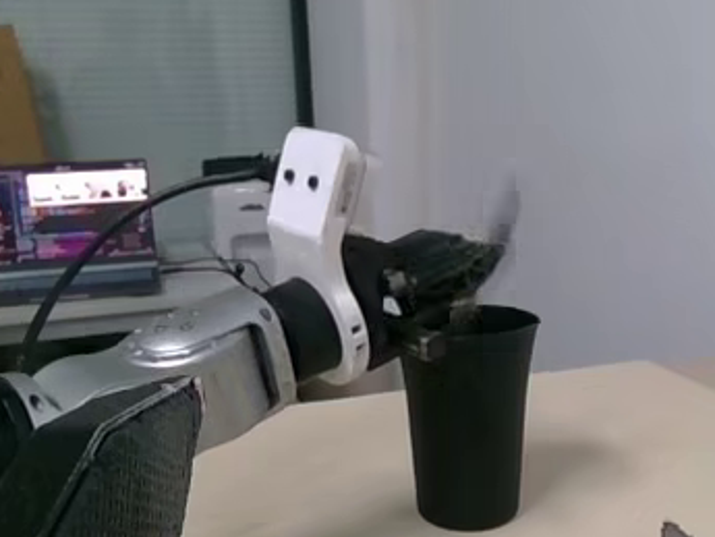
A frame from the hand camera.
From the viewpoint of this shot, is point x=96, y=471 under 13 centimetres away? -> yes
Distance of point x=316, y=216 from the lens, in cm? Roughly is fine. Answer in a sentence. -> Relative to the camera, point x=316, y=216 sits at a depth of 39 centimetres.
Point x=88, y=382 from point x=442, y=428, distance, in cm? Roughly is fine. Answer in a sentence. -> From point x=88, y=382 to point x=442, y=428 it is 21 centimetres.
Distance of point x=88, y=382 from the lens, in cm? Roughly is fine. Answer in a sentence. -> Seen from the camera, point x=88, y=382 lies at a depth of 34 centimetres.
